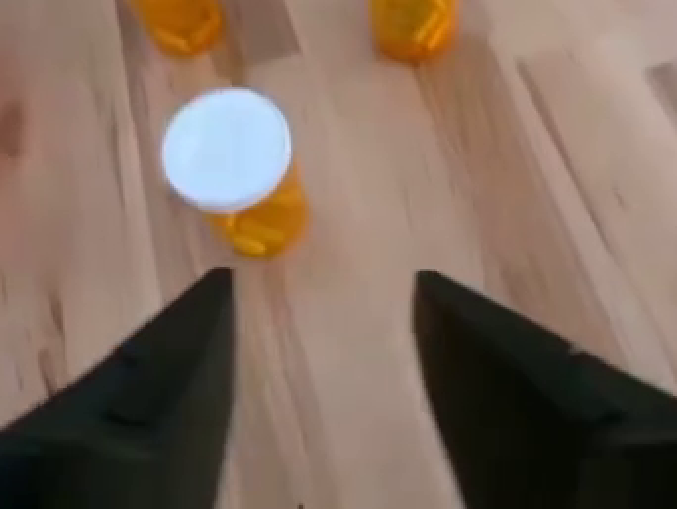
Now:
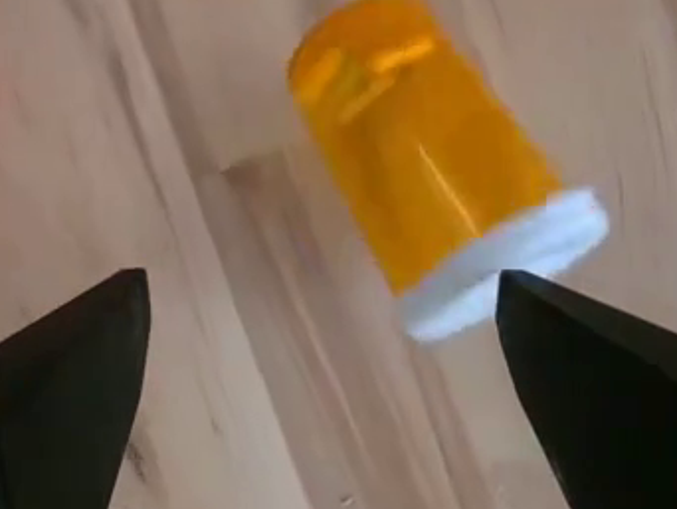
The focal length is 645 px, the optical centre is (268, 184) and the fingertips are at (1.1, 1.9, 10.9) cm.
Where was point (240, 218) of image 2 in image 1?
[171, 223]
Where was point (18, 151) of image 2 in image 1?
[36, 178]
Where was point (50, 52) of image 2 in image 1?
[75, 123]
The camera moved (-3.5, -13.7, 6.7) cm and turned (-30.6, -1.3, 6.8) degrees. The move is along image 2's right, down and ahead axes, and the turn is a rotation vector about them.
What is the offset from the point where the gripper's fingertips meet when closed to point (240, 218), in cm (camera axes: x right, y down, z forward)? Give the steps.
Match in image 1: (171, 223)
Lens distortion: small
Without the rotation = (171, 223) rotated by (30.6, 1.3, -6.8) degrees = (159, -133)
Shift in y = -133 - 218 = -351 px
Pixels from centre = -133 - 184 = -317 px
Depth = (focal length · move down - pixels from centre · move ahead) / shift = (645 · (-13.7) - (-317) · 6.7) / (-351) = (-8836.5 - (-2123.9)) / (-351) = -6712.6 / (-351) = 19.1 cm
Right of the camera = (x - centre x) · depth / focal length = (240 - 268) · 19.1 / 645 = -0.8 cm
Down from the camera = (y - centre y) · depth / focal length = (218 - 184) · 19.1 / 645 = 1.0 cm
From the fingertips = (right, down, depth) - fingertips = (-0.8, 1.0, 19.1) - (1.1, 1.9, 10.9) = (-1.9, -0.9, 8.2) cm
Is that point where the fingertips would close? no
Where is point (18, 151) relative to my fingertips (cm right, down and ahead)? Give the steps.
Match in image 1: (36, 178)
Lens distortion: small
Without the rotation = (36, 178) rotated by (30.6, 1.3, -6.8) degrees = (-3, -169)
Shift in y = -169 - 151 = -320 px
Pixels from centre = -169 - 184 = -353 px
Depth = (focal length · move down - pixels from centre · move ahead) / shift = (645 · (-13.7) - (-353) · 6.7) / (-320) = (-8836.5 - (-2365.1)) / (-320) = -6471.4 / (-320) = 20.2 cm
Right of the camera = (x - centre x) · depth / focal length = (18 - 268) · 20.2 / 645 = -7.8 cm
Down from the camera = (y - centre y) · depth / focal length = (151 - 184) · 20.2 / 645 = -1.0 cm
From the fingertips = (right, down, depth) - fingertips = (-7.8, -1.0, 20.2) - (1.1, 1.9, 10.9) = (-8.9, -2.9, 9.3) cm
Is that point where the fingertips would close? no
